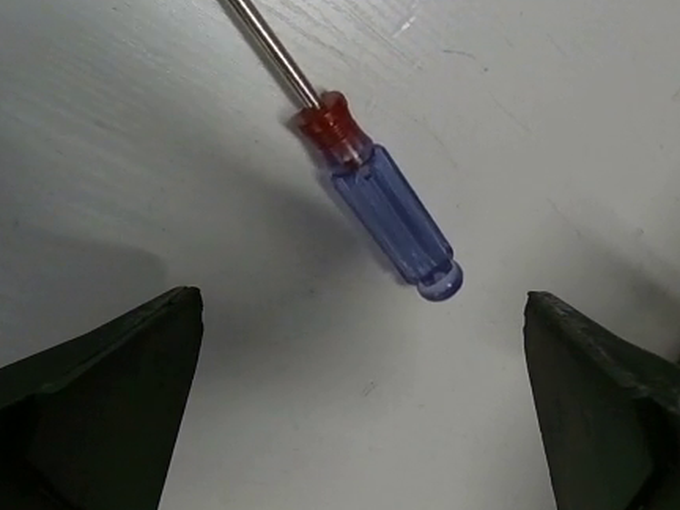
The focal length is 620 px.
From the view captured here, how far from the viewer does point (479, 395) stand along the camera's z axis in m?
0.24

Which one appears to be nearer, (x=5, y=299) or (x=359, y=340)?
(x=5, y=299)

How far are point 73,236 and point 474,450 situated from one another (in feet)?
0.58

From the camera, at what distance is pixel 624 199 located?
8.77 inches

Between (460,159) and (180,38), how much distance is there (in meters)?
0.09

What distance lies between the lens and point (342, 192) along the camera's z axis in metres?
0.17

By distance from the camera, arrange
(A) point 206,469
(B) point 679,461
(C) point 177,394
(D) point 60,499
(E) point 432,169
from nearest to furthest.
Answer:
(B) point 679,461 < (D) point 60,499 < (C) point 177,394 < (E) point 432,169 < (A) point 206,469

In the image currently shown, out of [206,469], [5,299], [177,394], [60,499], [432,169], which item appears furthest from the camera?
[206,469]

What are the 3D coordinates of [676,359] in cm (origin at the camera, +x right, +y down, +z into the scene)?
(15.8, 4.9, 28.1)

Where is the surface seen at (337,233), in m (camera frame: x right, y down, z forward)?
(0.000, -0.006, 0.186)

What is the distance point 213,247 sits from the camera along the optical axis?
0.17 meters

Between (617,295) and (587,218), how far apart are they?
0.147 ft

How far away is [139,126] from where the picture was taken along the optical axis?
0.15m

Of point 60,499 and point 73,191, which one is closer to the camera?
point 60,499

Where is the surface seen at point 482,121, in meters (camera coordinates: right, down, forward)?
(0.044, -0.041, 0.186)

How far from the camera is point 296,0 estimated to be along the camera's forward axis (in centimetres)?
15.2

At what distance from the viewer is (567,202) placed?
21.3 cm

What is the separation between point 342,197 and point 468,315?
0.245 feet

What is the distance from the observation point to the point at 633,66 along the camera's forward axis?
197mm

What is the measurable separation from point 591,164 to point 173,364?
0.15m

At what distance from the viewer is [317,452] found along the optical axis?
0.22 m

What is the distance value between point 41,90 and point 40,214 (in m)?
0.03

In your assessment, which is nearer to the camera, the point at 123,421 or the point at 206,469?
the point at 123,421
